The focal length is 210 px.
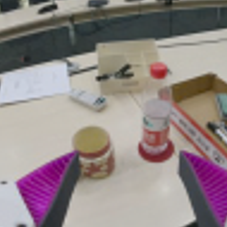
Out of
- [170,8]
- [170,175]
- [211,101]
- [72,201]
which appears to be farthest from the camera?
[170,8]

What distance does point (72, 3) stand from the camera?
2054 mm

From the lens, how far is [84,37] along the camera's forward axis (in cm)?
198.0

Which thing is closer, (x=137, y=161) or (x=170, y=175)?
(x=170, y=175)

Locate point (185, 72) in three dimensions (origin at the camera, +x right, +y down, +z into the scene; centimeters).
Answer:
(28.1, -15.4, 77.6)

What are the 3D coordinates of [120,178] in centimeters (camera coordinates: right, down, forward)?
(1.4, 14.8, 46.1)

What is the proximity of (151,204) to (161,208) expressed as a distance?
0.023 meters

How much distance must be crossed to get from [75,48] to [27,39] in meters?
0.502

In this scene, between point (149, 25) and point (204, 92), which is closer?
point (204, 92)

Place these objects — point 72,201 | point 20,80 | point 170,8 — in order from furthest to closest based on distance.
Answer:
point 170,8, point 20,80, point 72,201

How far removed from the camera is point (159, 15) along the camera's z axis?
82.08 inches

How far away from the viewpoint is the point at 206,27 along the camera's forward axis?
2.309 m

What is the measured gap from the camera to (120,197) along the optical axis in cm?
42.3

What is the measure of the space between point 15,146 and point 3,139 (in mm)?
59

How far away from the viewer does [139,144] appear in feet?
1.726

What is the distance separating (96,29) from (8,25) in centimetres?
88.9

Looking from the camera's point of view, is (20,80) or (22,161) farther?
(20,80)

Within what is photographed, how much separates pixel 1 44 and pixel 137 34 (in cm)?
144.4

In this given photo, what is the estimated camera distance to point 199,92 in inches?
25.68

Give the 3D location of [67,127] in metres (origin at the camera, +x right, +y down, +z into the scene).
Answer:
(-0.131, 0.044, 0.597)

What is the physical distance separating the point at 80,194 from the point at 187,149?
28.0cm

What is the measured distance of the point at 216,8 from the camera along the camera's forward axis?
7.128ft

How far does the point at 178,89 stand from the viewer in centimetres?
61.1
